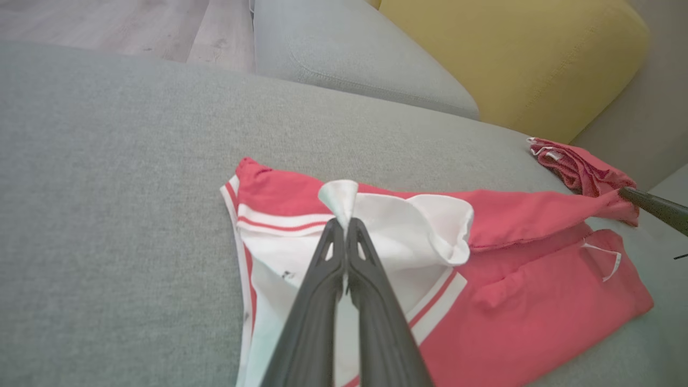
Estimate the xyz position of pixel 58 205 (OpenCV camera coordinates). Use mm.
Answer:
(-169, 0, 147)

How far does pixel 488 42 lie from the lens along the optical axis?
0.764 metres

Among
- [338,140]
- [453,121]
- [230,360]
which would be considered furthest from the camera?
[453,121]

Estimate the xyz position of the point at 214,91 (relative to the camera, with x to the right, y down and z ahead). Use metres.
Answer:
(-0.138, -0.122, 0.278)

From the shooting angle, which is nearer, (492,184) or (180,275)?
(180,275)

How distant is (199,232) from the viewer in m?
0.164

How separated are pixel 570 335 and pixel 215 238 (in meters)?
0.276

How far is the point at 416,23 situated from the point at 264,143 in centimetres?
115.7

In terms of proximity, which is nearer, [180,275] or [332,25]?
[180,275]

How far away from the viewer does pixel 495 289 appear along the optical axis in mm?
196

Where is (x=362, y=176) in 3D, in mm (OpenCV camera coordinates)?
(18, -27, 247)

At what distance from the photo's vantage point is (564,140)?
796 mm

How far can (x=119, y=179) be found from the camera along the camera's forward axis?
0.170 metres

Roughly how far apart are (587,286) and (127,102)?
0.460 m

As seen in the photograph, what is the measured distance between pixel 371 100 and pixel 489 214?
9.61 inches

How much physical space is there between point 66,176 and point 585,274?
0.443 metres

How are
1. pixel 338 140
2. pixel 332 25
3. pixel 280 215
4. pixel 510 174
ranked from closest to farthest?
pixel 280 215, pixel 338 140, pixel 510 174, pixel 332 25

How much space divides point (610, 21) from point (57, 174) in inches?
37.56

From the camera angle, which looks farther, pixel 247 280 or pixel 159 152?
pixel 159 152

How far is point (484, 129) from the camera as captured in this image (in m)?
0.474

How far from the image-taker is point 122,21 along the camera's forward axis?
1.115 m

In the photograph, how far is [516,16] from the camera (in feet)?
2.262

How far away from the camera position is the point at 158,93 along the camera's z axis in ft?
0.808
